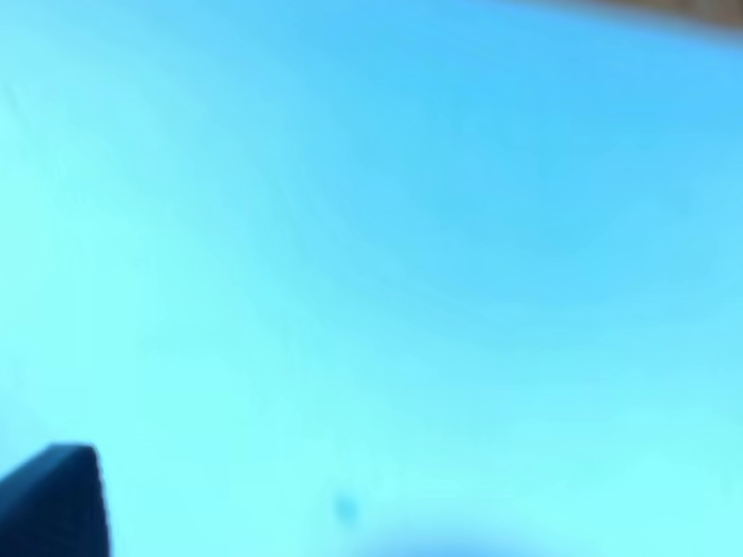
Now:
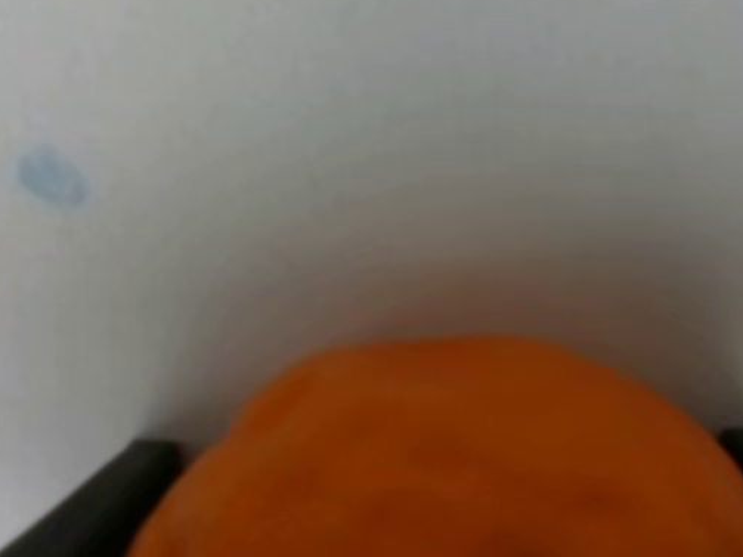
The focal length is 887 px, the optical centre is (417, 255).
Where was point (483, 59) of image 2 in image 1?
[506, 556]
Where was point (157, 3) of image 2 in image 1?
[394, 500]
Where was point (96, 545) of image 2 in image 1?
on the gripper
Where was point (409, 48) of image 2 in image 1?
[480, 543]
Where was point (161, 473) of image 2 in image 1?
out of view
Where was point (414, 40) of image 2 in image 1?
[483, 541]
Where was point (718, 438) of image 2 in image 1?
out of view
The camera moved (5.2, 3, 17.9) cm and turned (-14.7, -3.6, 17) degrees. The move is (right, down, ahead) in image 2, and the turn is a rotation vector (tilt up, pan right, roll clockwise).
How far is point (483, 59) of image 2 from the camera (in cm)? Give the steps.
In image 1: (506, 556)
Lens distortion: small
With the camera's turn undone = (506, 556) rotated by (14.7, 3.6, -17) degrees = (605, 278)
Shift in y = 278 − 59 = 219 px
Pixels from centre = 278 − 255 = 23 px
Depth = (focal length × move down − pixels from centre × move ahead) ÷ shift = (887 × 3 − 23 × 17.9) ÷ 219 = (2661 − 411.7) ÷ 219 = 2249.3 ÷ 219 = 10.3 cm
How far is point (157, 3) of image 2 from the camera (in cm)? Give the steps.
In image 1: (394, 500)
Lens distortion: small
With the camera's turn undone = (394, 500) rotated by (14.7, 3.6, -17) degrees = (486, 258)
Shift in x = 486 − 157 = 329 px
Pixels from centre = 486 − 417 = 69 px
Depth = (focal length × move right − pixels from centre × move ahead) ÷ shift = (887 × 5.2 − 69 × 17.9) ÷ 329 = (4612.4 − 1235.1) ÷ 329 = 3377.3 ÷ 329 = 10.3 cm
